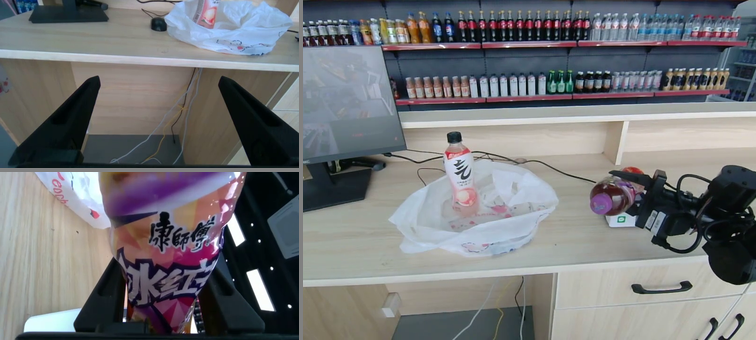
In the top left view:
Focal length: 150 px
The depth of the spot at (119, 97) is 101.3 centimetres.
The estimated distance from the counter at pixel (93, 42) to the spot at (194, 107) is 76.3 centimetres.
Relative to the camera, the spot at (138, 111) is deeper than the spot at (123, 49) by 76.3 centimetres.
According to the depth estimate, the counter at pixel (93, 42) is 36.0 centimetres from the camera.
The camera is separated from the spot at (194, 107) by 95.7 centimetres.
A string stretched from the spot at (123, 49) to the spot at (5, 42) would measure 25.0 centimetres.
